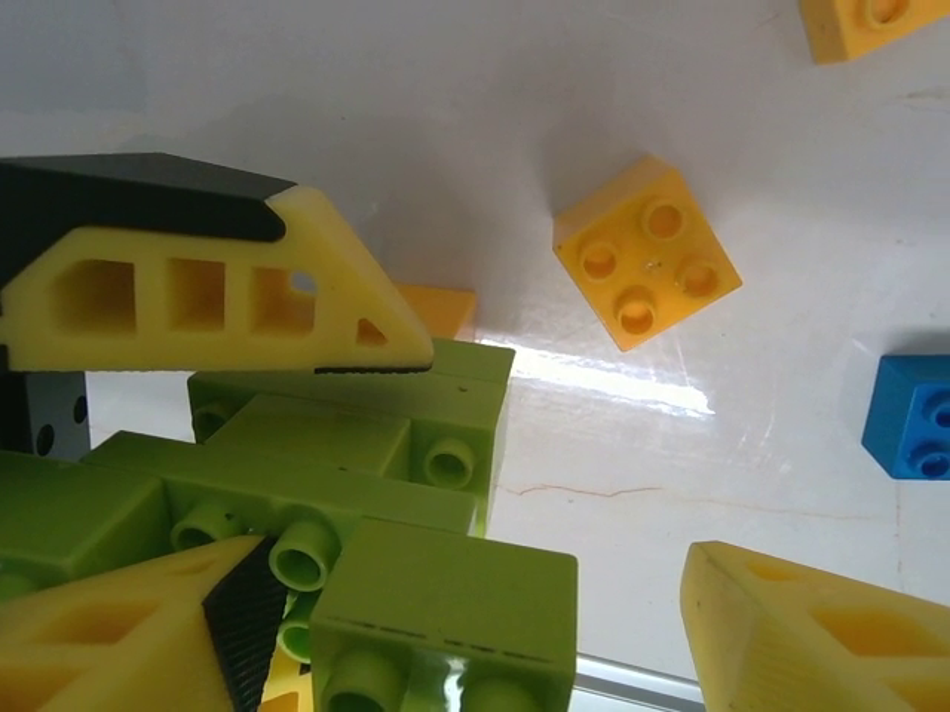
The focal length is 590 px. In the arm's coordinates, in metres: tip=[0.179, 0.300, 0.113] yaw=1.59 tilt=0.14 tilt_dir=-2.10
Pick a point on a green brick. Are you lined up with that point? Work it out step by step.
Green brick: at (446, 608)
Where the gripper would land: (480, 564)
Error right in the picture: about -0.002 m
Error up in the picture: about 0.010 m (as if seen from straight overhead; perspective puts the point's pixel below the landing spot)
Picture right, in the arm's axes = (cos(yaw), sin(yaw)) = (cos(1.59), sin(1.59)) = (-0.019, 1.000)
Picture up, in the arm's axes = (-sin(yaw), cos(yaw)) = (-1.000, -0.019)
Move = error right * picture right + error up * picture up = -0.002 * (-0.019, 1.000) + 0.010 * (-1.000, -0.019) = (-0.010, -0.002) m
Goal = tip + move = (0.179, 0.300) + (-0.010, -0.002) = (0.169, 0.298) m
Length of the move = sqrt((-0.010)^2 + (-0.002)^2) = 0.010 m
Lined up (within 0.02 m)? 0.010 < 0.02, so yes
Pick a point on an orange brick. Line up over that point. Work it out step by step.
Orange brick: at (649, 251)
Where the gripper would land: (480, 564)
Error right in the picture: about 0.032 m
Error up in the picture: about 0.038 m
Picture right, in the arm's axes = (cos(yaw), sin(yaw)) = (cos(1.59), sin(1.59)) = (-0.019, 1.000)
Picture up, in the arm's axes = (-sin(yaw), cos(yaw)) = (-1.000, -0.019)
Move = error right * picture right + error up * picture up = 0.032 * (-0.019, 1.000) + 0.038 * (-1.000, -0.019) = (-0.039, 0.031) m
Goal = tip + move = (0.179, 0.300) + (-0.039, 0.031) = (0.140, 0.331) m
Length of the move = sqrt((-0.039)^2 + 0.031^2) = 0.050 m
Already lined up (within 0.02 m)? 0.050 >= 0.02, so no
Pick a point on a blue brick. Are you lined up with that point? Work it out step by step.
Blue brick: at (909, 416)
Where the gripper would land: (480, 564)
Error right in the picture: about 0.110 m
Error up in the picture: about -0.009 m (as if seen from straight overhead; perspective puts the point's pixel above the landing spot)
Picture right, in the arm's axes = (cos(yaw), sin(yaw)) = (cos(1.59), sin(1.59)) = (-0.019, 1.000)
Picture up, in the arm's axes = (-sin(yaw), cos(yaw)) = (-1.000, -0.019)
Move = error right * picture right + error up * picture up = 0.110 * (-0.019, 1.000) + (-0.009) * (-1.000, -0.019) = (0.007, 0.110) m
Goal = tip + move = (0.179, 0.300) + (0.007, 0.110) = (0.186, 0.410) m
Length of the move = sqrt(0.007^2 + 0.110^2) = 0.110 m
Lined up (within 0.02 m)? 0.110 >= 0.02, so no
